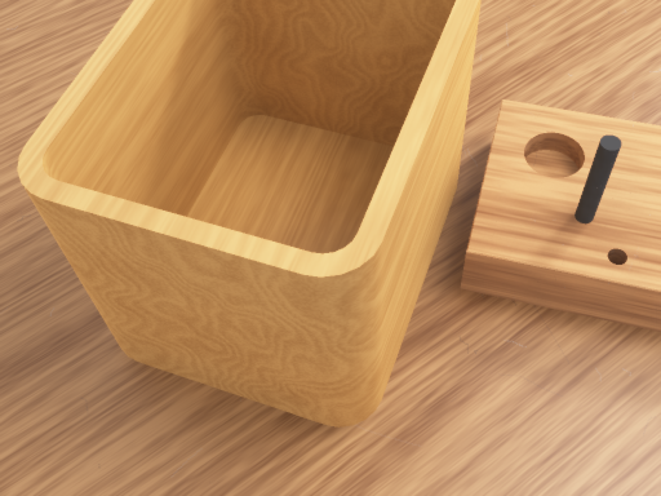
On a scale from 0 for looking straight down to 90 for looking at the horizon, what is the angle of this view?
34 degrees.
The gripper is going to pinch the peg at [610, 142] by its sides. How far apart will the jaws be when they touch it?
0.8 centimetres.
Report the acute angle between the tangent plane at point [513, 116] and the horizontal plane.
0 degrees.
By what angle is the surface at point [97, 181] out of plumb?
0 degrees.
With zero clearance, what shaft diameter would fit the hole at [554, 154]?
2.6 centimetres.
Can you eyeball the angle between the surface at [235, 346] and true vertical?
0 degrees.
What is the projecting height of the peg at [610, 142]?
4.5 centimetres.
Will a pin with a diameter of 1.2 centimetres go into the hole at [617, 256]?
Nope.
